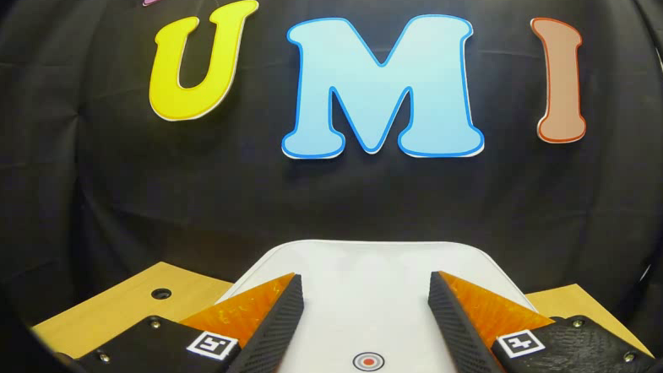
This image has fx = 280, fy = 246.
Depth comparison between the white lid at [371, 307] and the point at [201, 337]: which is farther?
the white lid at [371, 307]
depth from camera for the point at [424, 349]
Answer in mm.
113 millimetres
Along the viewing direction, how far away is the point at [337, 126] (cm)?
43.7 centimetres
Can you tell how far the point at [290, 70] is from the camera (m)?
0.445 metres
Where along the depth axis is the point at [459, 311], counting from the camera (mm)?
101 millimetres
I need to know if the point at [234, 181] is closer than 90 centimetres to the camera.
yes
